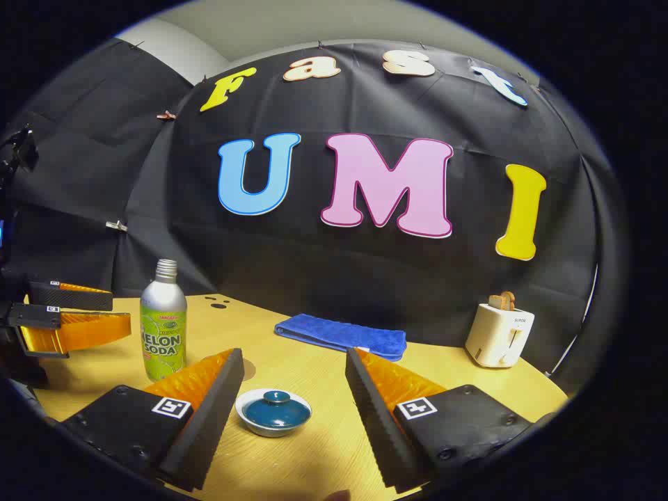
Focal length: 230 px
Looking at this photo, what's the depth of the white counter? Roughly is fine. This image doesn't seem to have a white counter in it.
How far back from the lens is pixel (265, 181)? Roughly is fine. Somewhere near 725mm.
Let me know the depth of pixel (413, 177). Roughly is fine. I'd estimate 574mm.
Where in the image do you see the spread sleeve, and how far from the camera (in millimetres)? I'd need a view that shows the spread sleeve, and this one doesn't.
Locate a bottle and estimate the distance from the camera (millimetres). (163, 321), 192mm
